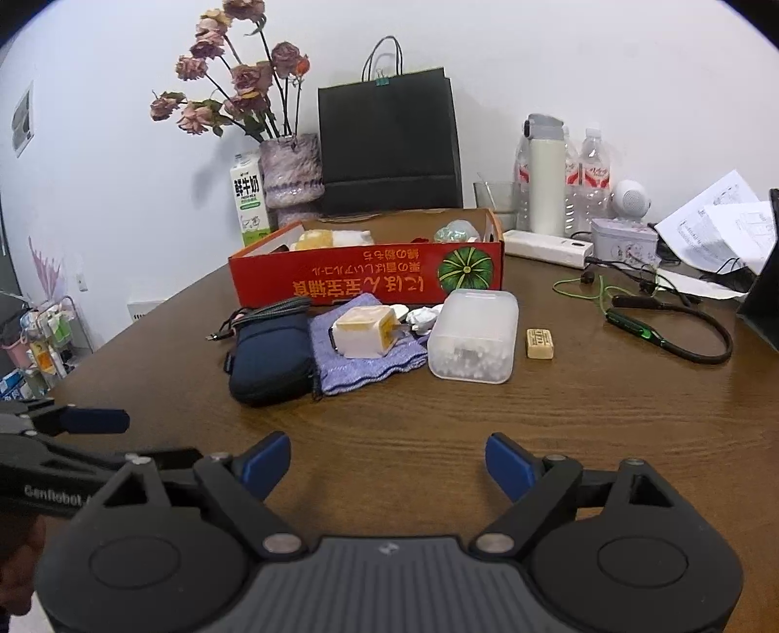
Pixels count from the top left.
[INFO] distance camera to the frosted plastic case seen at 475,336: 0.257 m
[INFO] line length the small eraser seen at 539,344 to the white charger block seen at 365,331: 0.143 m
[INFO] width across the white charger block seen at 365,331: 0.055 m
